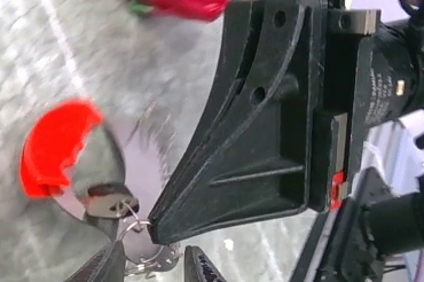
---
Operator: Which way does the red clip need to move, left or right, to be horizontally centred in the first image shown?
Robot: right
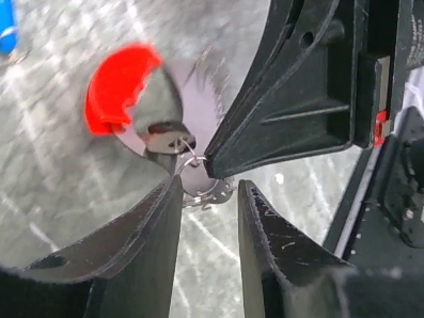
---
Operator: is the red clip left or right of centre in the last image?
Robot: left
